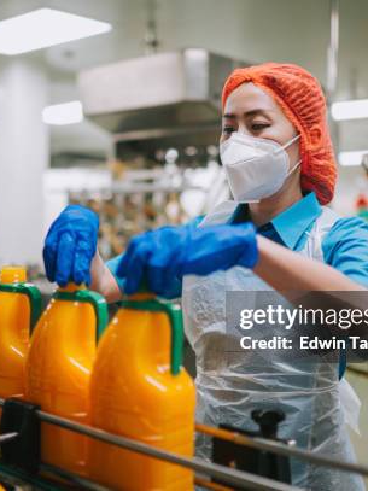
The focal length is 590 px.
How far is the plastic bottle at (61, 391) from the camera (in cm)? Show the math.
Edge pixels: (74, 284), (49, 464)
Physical size: about 22.6 cm
Size in the image = sqrt((74 - 49)^2 + (464 - 284)^2) = 182 px
Depth = focal length * physical size / size in the image = 590 * 22.6 / 182 = 73.3 cm
